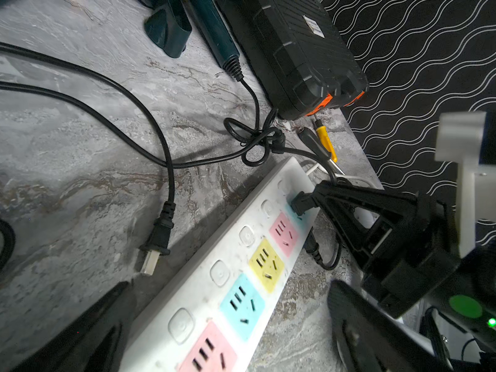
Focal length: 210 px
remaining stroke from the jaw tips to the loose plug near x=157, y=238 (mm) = 59
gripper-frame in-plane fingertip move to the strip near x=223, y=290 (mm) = 7 to the left; 52 down
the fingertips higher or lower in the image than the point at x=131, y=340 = higher
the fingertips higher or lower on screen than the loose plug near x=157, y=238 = lower
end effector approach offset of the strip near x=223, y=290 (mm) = 39
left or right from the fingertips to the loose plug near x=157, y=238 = left
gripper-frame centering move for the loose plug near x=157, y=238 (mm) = 57 to the left; 24 down
